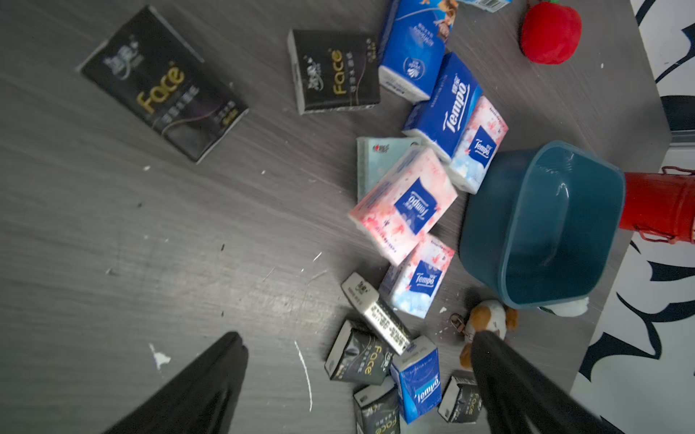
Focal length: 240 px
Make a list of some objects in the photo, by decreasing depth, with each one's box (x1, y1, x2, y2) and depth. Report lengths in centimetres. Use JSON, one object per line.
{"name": "teal plastic bin", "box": [459, 141, 625, 309], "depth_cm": 35.3}
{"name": "brown plush toy", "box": [450, 300, 518, 370], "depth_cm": 29.1}
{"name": "blue tissue pack", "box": [391, 336, 442, 424], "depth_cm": 25.2}
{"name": "pink tissue pack", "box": [447, 95, 509, 194], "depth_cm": 23.6}
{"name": "pink tissue pack", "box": [379, 234, 455, 319], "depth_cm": 22.7}
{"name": "blue tissue pack", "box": [402, 52, 483, 163], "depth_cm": 21.0}
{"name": "blue tissue pack", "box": [378, 0, 458, 103], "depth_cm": 18.4}
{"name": "pink tissue pack", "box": [349, 145, 457, 265], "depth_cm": 17.1}

